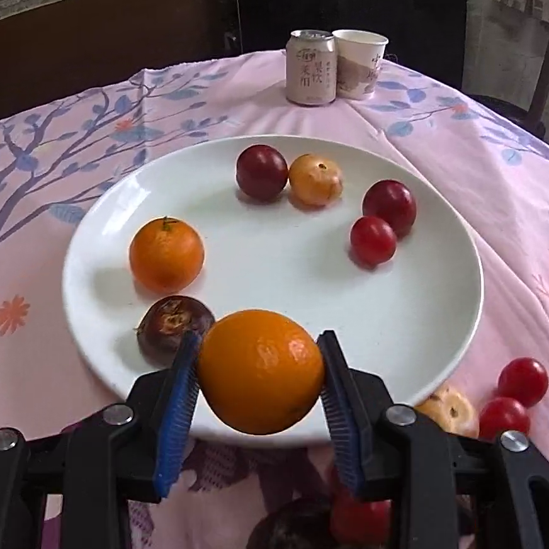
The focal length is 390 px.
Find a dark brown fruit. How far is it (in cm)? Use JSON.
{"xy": [172, 325], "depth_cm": 19.0}
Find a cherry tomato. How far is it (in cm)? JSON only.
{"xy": [372, 240], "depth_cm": 23.7}
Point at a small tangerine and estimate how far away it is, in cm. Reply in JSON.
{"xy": [166, 253], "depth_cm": 21.4}
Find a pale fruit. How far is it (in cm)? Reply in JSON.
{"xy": [449, 409], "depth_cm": 15.1}
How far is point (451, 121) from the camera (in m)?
0.411
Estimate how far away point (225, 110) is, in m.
0.452
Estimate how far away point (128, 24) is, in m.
0.963
